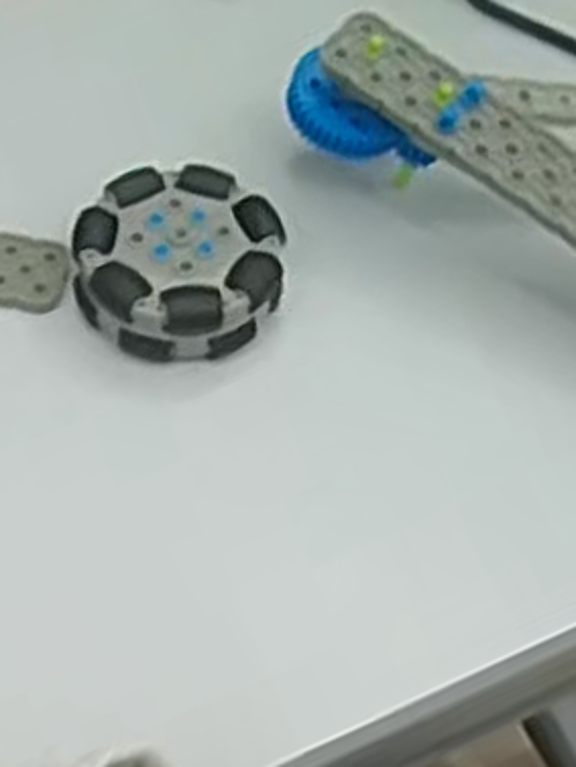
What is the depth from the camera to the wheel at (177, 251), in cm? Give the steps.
Opposite edges: (68, 247), (285, 247)
Actual span across the view ≈ 6.5 cm
Apparent span = 285 - 68 = 217 px
Focal length ≈ 1460 px
Depth = focal length · actual span / apparent span = 1460 · 6.5 / 217 = 43.7 cm
